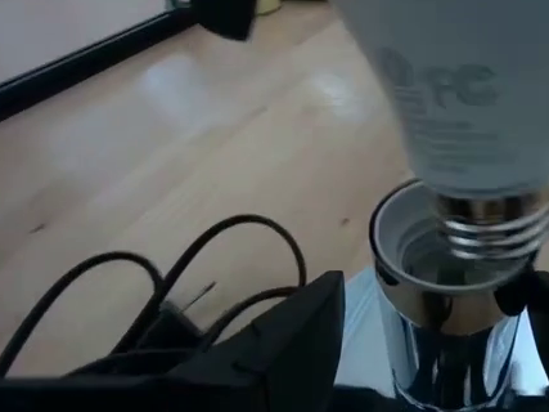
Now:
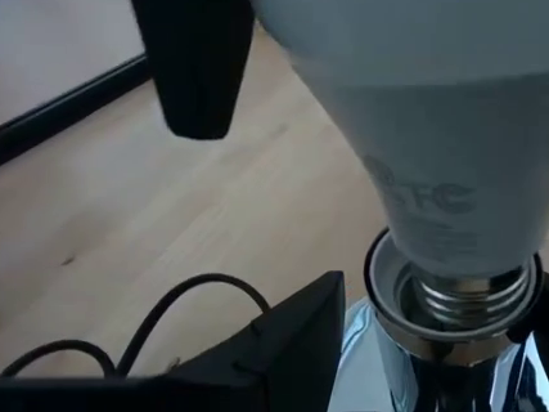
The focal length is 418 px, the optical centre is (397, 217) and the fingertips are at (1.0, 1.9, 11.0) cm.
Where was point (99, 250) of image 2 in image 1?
[73, 217]
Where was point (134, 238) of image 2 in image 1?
[110, 207]
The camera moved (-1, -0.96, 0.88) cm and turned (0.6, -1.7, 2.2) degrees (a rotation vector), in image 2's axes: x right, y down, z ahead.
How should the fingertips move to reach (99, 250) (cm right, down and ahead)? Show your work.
In image 1: (73, 217)
Lens distortion: small
With the camera's turn undone = (73, 217) rotated by (-0.6, 1.7, -2.2) degrees = (93, 233)
Parallax in y = 233 - 250 = -17 px
Pixels from centre = 233 - 217 = 16 px
Depth = (focal length * move down - pixels from centre * move ahead) / parallax = (418 * (-0.96) - 16 * 0.88) / (-17) = (-401.28 - 14.08) / (-17) = -415.36 / (-17) = 24.4 cm
Right of the camera ~ -17.7 cm
Down from the camera ~ 2.0 cm
Offset = (right, down, depth) - fingertips = (-17.7, 2.0, 24.4) - (1.0, 1.9, 11.0) = (-18.7, 0.1, 13.4) cm
Between the fingers? no
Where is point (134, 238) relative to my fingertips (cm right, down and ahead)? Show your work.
In image 1: (110, 207)
Lens distortion: small
With the camera's turn undone = (110, 207) rotated by (-0.6, 1.7, -2.2) degrees = (128, 222)
Parallax in y = 222 - 238 = -16 px
Pixels from centre = 222 - 217 = 5 px
Depth = (focal length * move down - pixels from centre * move ahead) / parallax = (418 * (-0.96) - 5 * 0.88) / (-16) = (-401.28 - 4.4) / (-16) = -405.68 / (-16) = 25.4 cm
Right of the camera ~ -16.2 cm
Down from the camera ~ 1.3 cm
Offset = (right, down, depth) - fingertips = (-16.2, 1.3, 25.4) - (1.0, 1.9, 11.0) = (-17.2, -0.6, 14.4) cm
Between the fingers? no
